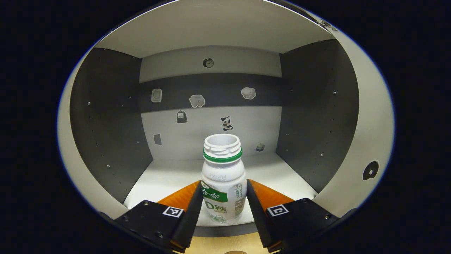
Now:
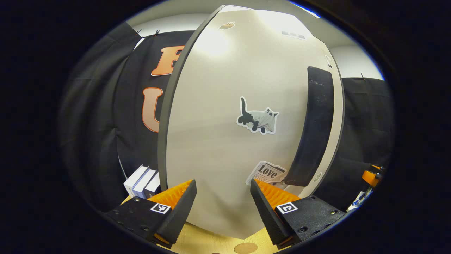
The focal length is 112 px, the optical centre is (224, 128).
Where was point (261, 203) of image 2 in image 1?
on the gripper
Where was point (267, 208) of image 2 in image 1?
on the gripper
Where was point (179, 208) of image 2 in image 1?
on the gripper
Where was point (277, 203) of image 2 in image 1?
on the gripper
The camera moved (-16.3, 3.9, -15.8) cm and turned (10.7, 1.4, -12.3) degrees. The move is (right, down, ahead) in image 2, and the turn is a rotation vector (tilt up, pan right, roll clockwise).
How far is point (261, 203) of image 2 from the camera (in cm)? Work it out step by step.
Match in image 1: it moves with the camera, so can't triangulate
Depth by eye ~ 8.5 cm
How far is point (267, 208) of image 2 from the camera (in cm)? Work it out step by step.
Match in image 1: it moves with the camera, so can't triangulate
Depth by eye ~ 6.8 cm
